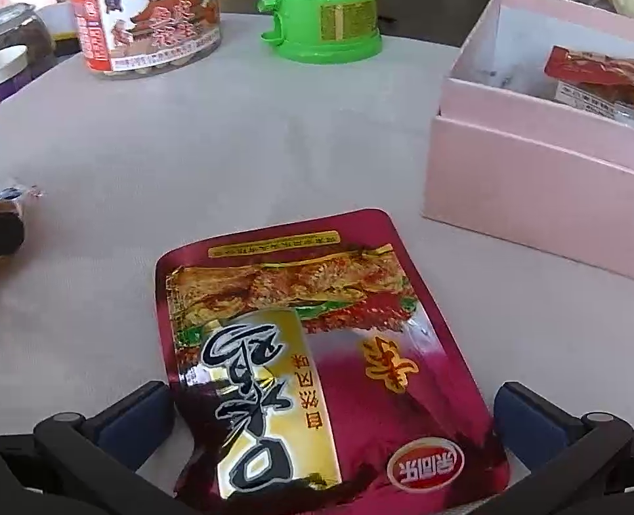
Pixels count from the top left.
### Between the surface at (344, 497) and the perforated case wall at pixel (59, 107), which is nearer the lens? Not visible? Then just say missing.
missing

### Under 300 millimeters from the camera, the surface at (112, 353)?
yes

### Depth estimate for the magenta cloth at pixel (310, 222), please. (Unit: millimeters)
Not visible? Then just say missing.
missing

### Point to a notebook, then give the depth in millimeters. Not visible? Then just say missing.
missing

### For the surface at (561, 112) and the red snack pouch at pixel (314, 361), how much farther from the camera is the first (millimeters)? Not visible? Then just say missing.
25 millimeters

